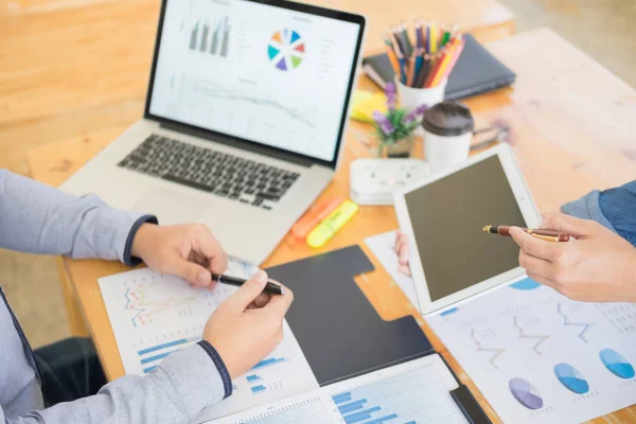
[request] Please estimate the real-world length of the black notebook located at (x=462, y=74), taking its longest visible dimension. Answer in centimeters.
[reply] It measures roughly 24.3 cm.
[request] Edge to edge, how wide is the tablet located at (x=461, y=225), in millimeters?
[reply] It measures about 178 mm.
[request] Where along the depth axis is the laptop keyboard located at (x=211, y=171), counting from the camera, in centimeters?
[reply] 152.8 cm or so.
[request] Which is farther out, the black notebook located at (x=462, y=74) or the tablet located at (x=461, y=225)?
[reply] The black notebook is farther.
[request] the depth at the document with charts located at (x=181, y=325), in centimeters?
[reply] 130.8 cm, roughly.
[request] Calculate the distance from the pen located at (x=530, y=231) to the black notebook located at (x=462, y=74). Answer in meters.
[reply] Looks like 0.562 m.
